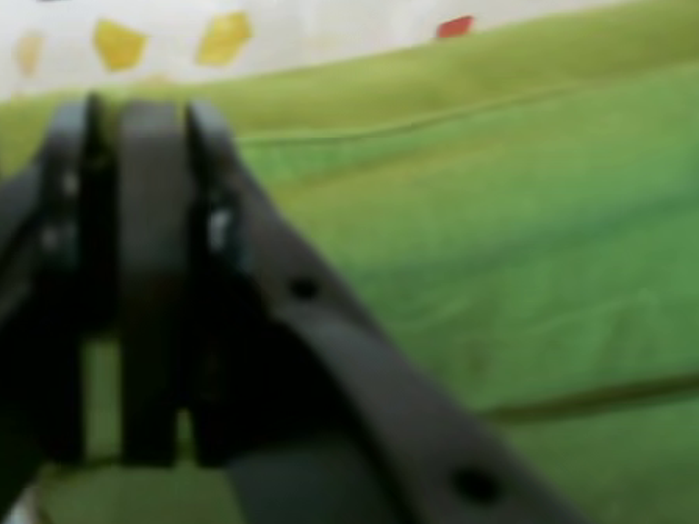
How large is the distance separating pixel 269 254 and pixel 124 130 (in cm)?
2.9

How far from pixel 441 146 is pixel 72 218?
0.12 metres

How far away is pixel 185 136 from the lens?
0.11 m

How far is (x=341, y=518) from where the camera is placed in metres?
0.08

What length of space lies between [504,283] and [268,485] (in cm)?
11.9

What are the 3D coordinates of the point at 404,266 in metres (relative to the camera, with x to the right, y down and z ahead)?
(0.010, 0.001, 0.191)

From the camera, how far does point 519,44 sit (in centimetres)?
21.5

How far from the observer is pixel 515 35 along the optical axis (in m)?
0.22

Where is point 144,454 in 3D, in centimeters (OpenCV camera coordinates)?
(-2.4, 2.3, 9.9)

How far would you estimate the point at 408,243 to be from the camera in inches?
7.48

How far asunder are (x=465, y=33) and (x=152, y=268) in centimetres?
14.2

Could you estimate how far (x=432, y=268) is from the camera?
0.19 metres

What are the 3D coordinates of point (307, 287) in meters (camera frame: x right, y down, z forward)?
(-0.005, 0.003, 0.091)

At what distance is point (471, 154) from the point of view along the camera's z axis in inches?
7.69

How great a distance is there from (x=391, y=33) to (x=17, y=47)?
8.8cm

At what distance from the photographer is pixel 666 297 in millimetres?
220

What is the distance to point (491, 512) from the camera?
67 mm

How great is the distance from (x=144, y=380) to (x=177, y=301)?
0.01 meters
